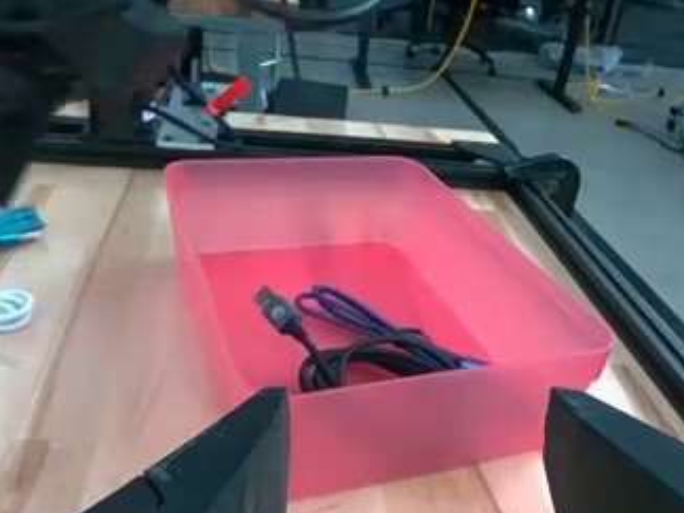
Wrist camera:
Prompt: Measure the gap from the fingertips to the pink bin located at 353,224.
Response: 17.0 in

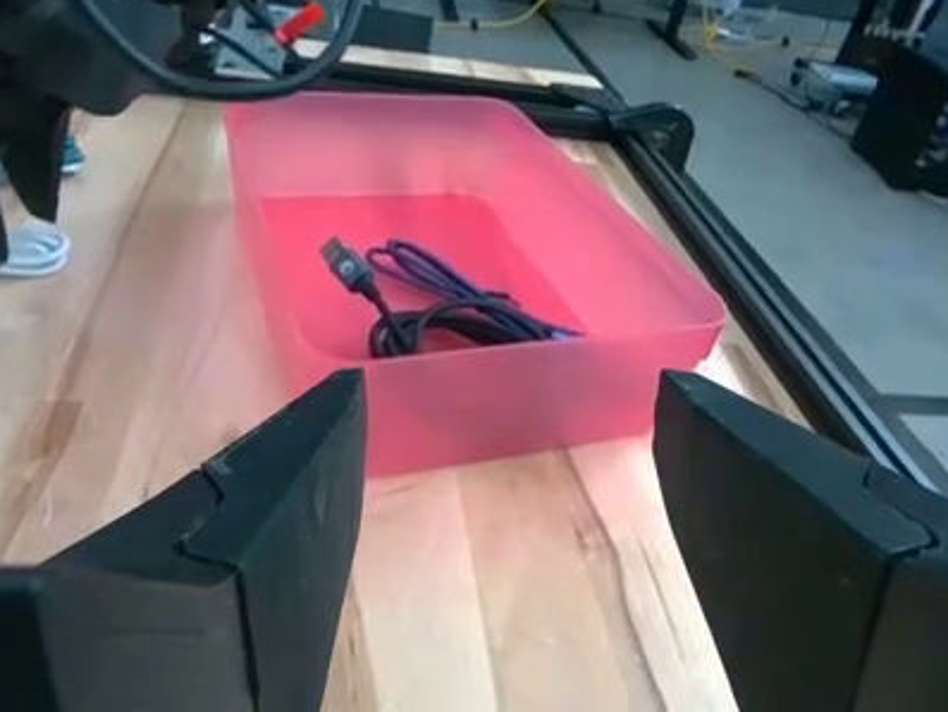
Prompt: Measure the gap from the fingertips to the pink bin located at 368,170.
Response: 16.4 in

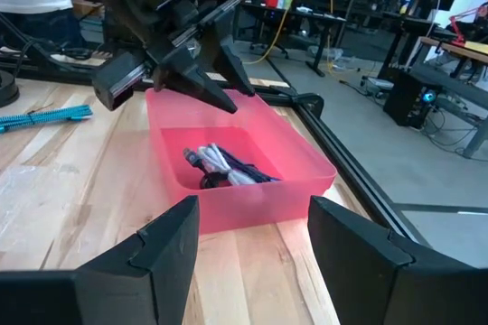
Prompt: Measure the gap from the fingertips to the pink bin located at 252,132.
Response: 16.2 in

